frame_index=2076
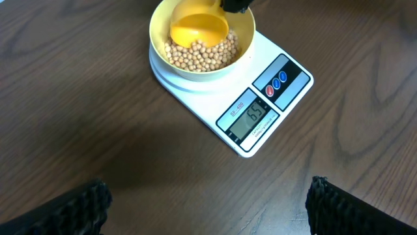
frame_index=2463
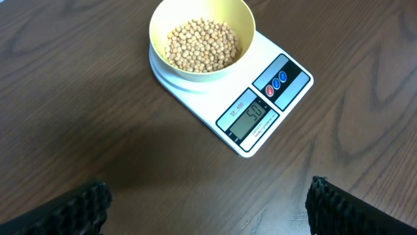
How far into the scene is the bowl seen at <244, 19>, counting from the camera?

253 mm.

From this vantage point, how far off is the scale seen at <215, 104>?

270 mm.

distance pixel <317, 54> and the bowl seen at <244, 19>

142 mm.

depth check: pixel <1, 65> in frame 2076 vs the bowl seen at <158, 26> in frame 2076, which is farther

Pixel <1, 65> in frame 2076.

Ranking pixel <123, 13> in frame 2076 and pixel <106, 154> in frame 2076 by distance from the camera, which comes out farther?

Pixel <123, 13> in frame 2076.

